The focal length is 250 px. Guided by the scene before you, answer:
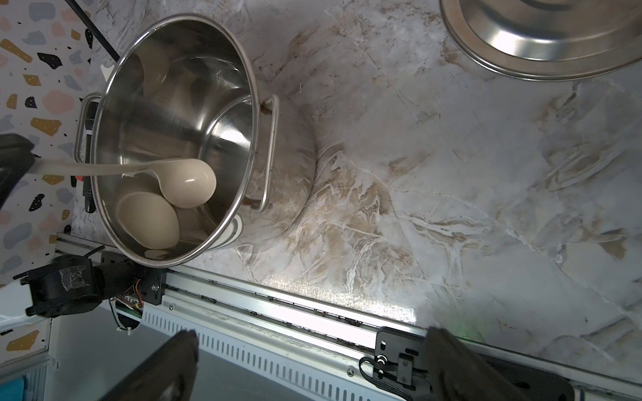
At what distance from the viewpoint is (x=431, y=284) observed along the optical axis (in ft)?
1.049

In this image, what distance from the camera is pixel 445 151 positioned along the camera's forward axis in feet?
1.054

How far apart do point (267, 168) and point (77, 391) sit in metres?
0.782

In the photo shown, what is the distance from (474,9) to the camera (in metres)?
0.310

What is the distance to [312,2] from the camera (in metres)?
0.401

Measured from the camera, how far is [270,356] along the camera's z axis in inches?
15.42

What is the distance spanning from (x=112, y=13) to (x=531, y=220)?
36.96 inches

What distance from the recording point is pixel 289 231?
39.5cm

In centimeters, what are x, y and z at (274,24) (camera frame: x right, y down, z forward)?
(-8.1, -28.3, 42.6)

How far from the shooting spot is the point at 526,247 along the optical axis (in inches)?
11.29

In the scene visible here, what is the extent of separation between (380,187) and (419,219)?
63 millimetres

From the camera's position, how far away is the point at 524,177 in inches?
11.45

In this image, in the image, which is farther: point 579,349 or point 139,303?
point 139,303

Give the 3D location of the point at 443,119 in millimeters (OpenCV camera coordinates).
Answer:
(157, -97, 324)

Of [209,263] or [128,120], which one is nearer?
[128,120]

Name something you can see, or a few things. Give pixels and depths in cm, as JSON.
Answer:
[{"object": "metal rail", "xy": [290, 306], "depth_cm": 38.8}]

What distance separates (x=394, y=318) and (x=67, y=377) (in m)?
0.798

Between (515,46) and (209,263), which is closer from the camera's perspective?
(515,46)
